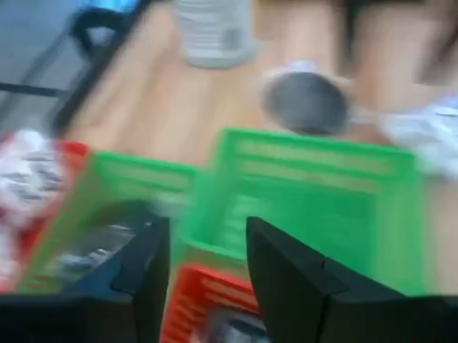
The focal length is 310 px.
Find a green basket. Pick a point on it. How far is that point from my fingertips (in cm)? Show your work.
Where the fingertips would meet: pixel (213, 228), depth ~ 11.0 cm
Green basket: pixel (333, 190), depth ~ 27.8 cm
Forward = object depth - fingertip depth = 27.8 - 11.0 = 16.8 cm
Right of the fingertips ~ 12.4 cm
Down from the fingertips ~ -0.5 cm
Total distance = sqrt(forward**2 + right**2 + down**2) = sqrt(16.8**2 + 12.4**2 + (-0.5)**2) = 20.9 cm
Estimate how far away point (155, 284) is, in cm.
7.4
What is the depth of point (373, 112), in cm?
32.1
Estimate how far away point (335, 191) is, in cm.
27.7
